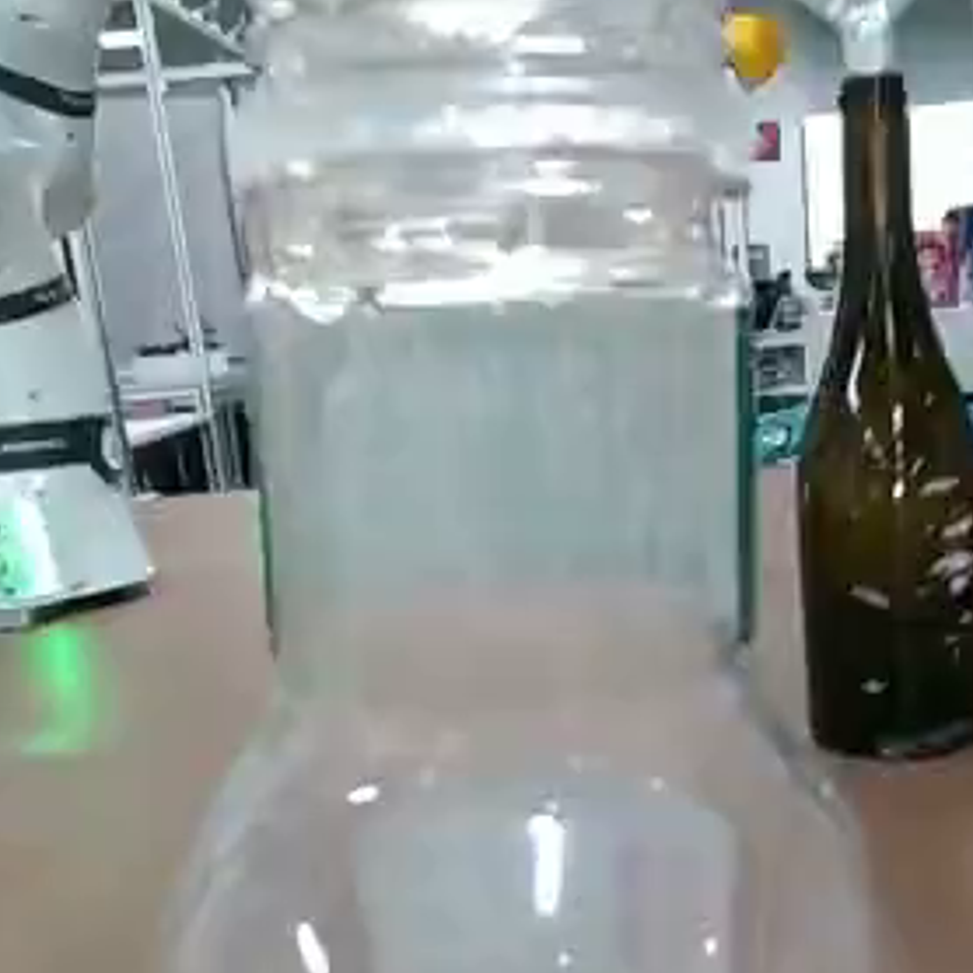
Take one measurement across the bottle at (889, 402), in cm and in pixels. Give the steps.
Real size ≈ 29.3 cm
Edges: (884, 75), (896, 757)
Apparent size = sqrt((896 - 884)^2 + (757 - 75)^2) = 682 px
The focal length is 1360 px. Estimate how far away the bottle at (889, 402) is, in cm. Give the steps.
Depth = focal length * real size / apparent size = 1360 * 29.3 / 682 = 58.4 cm
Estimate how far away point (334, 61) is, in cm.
9.8
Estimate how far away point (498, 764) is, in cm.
10.0
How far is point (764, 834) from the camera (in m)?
0.103
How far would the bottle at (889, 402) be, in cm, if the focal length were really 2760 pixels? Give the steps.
Depth = focal length * real size / apparent size = 2760 * 29.3 / 682 = 118.6 cm
